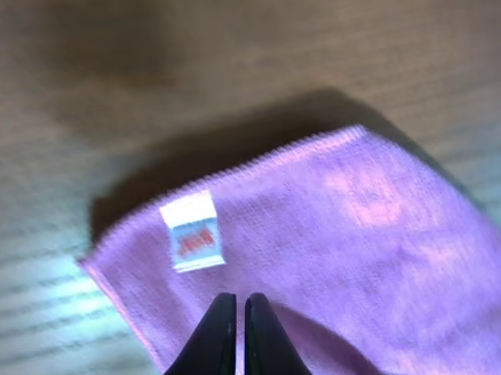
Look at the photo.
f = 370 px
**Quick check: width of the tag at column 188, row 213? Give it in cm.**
About 2.1 cm across.

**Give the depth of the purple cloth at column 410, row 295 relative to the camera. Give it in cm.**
20.3 cm from the camera.

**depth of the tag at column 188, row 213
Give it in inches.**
Around 6.2 in.

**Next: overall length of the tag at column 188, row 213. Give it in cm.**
It comes to about 3.3 cm.

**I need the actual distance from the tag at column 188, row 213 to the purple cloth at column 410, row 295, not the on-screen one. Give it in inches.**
~5.3 in

